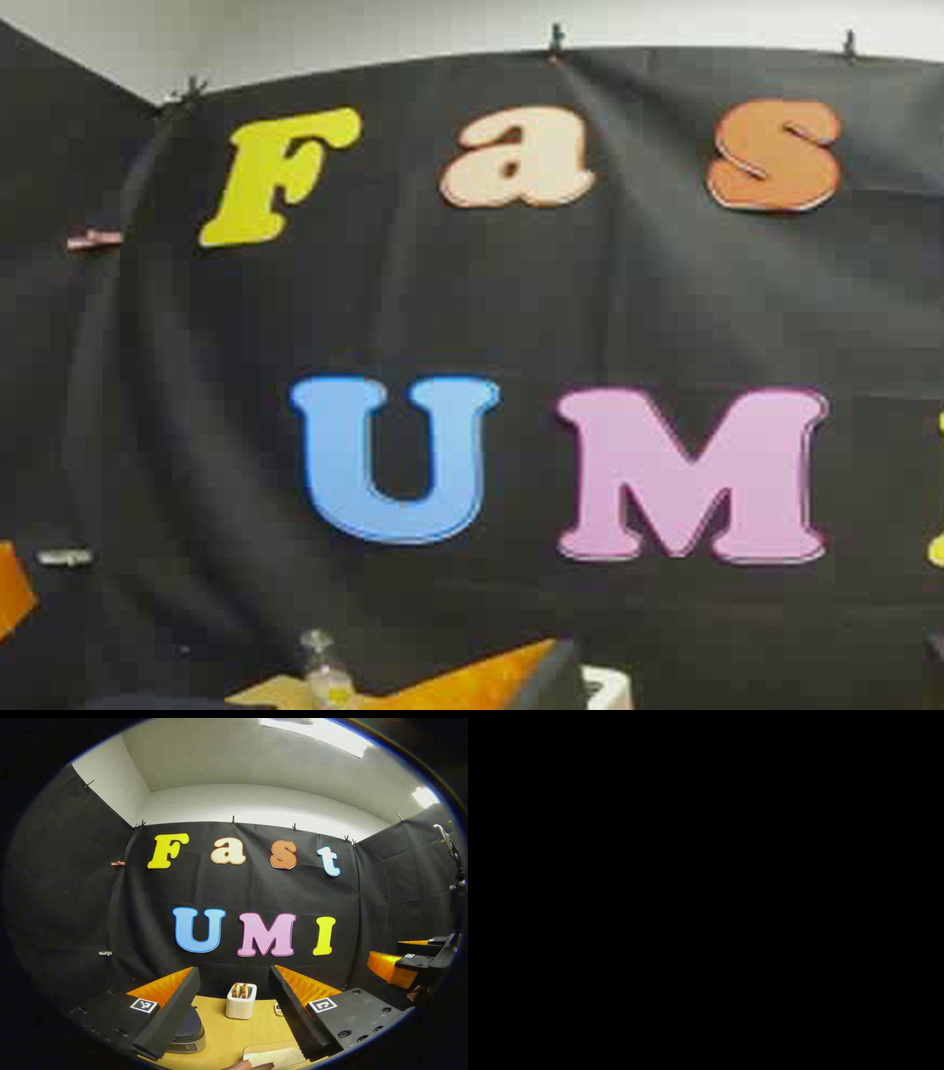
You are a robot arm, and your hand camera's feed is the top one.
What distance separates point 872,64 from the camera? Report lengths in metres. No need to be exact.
Maybe 0.80m.
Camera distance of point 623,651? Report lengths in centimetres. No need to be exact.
80cm or so.
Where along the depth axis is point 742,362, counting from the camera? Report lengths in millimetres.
800mm, roughly.
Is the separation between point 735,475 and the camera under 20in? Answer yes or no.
no
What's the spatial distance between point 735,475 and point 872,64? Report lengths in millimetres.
~755mm
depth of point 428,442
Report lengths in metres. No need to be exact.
About 0.96m from the camera.
